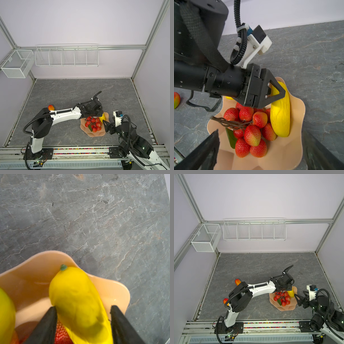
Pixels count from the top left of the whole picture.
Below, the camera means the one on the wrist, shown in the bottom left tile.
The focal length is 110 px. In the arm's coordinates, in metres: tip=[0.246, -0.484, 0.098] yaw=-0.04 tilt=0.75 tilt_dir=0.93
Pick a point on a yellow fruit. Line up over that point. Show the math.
Yellow fruit: at (80, 306)
Going straight down, the gripper lands at: (80, 313)
Error right in the picture ≈ -0.002 m
Error up in the picture ≈ 0.008 m
Picture right, in the arm's axes = (cos(yaw), sin(yaw)) = (cos(-0.04), sin(-0.04)) = (0.999, -0.040)
Picture up, in the arm's axes = (-sin(yaw), cos(yaw)) = (0.040, 0.999)
Move = error right * picture right + error up * picture up = -0.002 * (0.999, -0.040) + 0.008 * (0.040, 0.999) = (-0.002, 0.008) m
Target = tip + move = (0.246, -0.484) + (-0.002, 0.008) = (0.244, -0.476) m
Distance to move = sqrt((-0.002)^2 + 0.008^2) = 0.008 m
Lined up before moving (within 0.02 m)? 0.008 < 0.02, so yes
